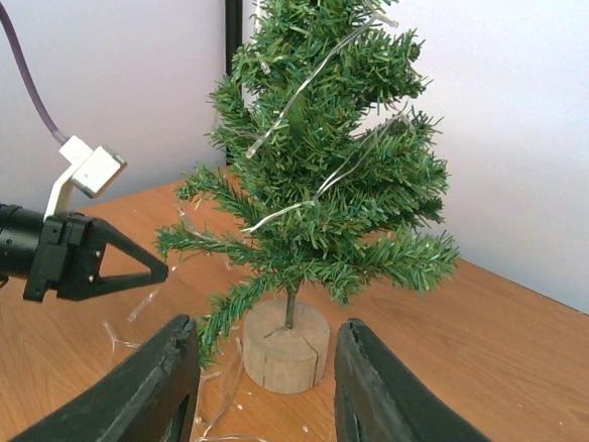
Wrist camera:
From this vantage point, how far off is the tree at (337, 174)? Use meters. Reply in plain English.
The distance from the camera to the tree at (337, 174) comes out to 0.31m.
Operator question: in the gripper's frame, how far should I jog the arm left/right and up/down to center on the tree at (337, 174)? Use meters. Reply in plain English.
In gripper coordinates, pointing the fingers straight at the tree at (337, 174) calls for a shift of 0.05m right and 0.05m down.
